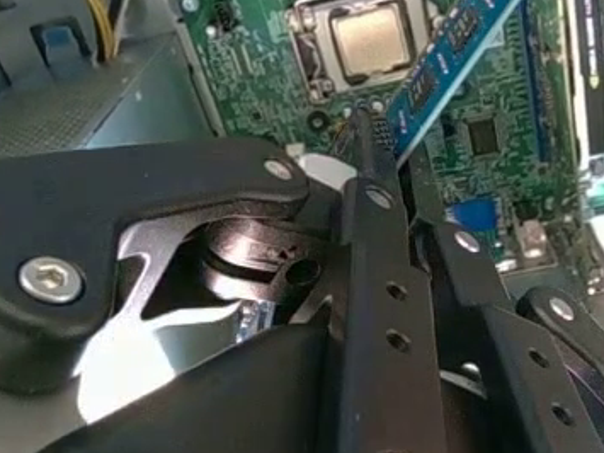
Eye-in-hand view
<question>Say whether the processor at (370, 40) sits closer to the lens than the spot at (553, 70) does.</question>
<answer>no</answer>
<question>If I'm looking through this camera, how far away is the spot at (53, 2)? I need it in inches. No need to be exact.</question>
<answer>14</answer>
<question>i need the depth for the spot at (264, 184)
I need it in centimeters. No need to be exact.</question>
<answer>11</answer>
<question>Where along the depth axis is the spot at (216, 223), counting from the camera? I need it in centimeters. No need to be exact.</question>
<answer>11</answer>
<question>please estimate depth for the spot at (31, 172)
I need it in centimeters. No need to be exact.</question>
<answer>9</answer>
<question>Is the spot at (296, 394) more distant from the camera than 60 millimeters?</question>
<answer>yes</answer>
